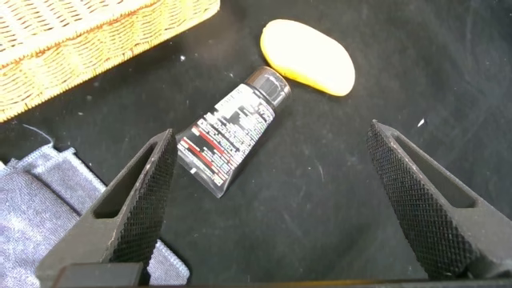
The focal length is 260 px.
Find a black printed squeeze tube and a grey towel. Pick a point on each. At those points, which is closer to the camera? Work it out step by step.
Black printed squeeze tube: pixel (218, 141), depth ≈ 25.2 cm
Grey towel: pixel (50, 186), depth ≈ 21.3 cm
Comparison: 21.3 < 25.2
Answer: grey towel
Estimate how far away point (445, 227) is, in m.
0.074
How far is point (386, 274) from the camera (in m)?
0.270
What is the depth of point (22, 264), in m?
0.186
